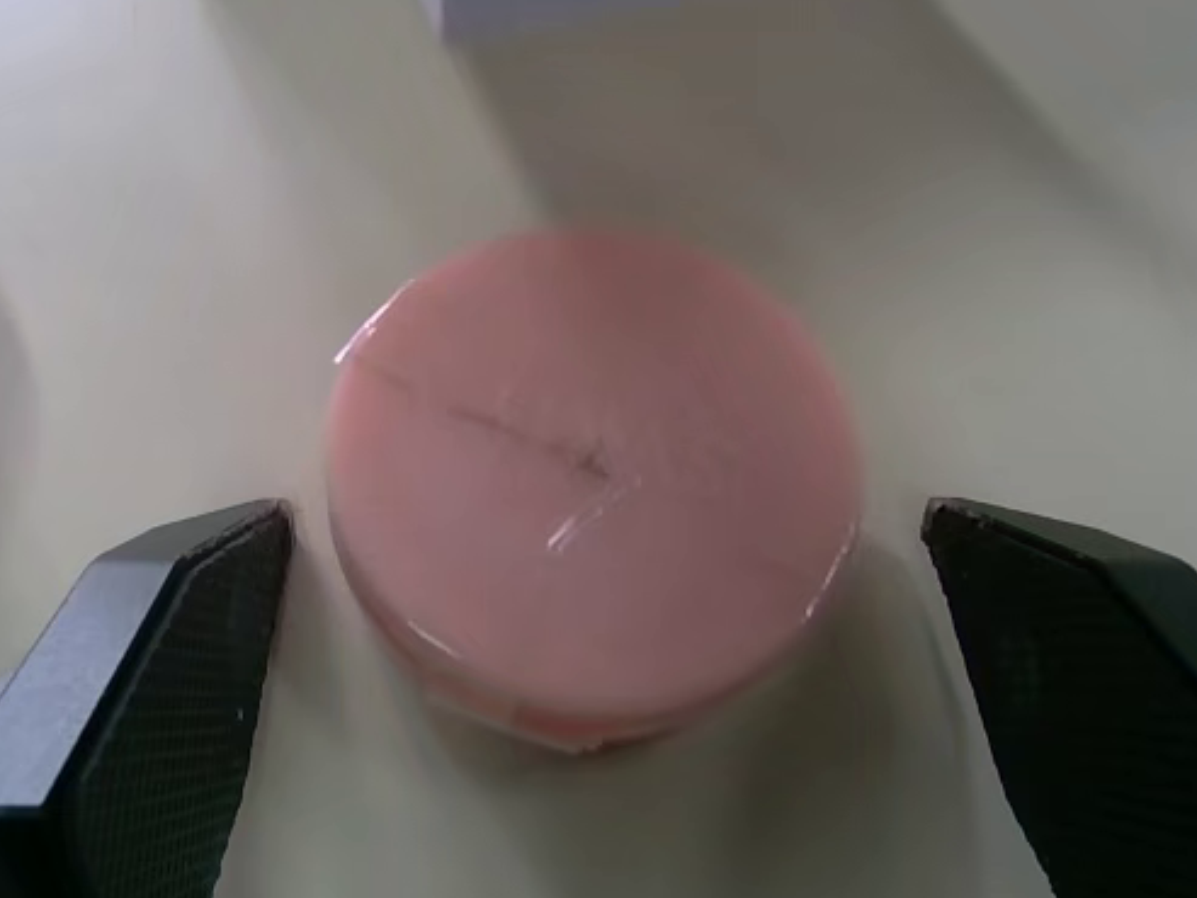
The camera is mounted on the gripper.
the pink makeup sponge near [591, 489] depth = 8.5 cm.
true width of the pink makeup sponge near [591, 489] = 4.7 cm.
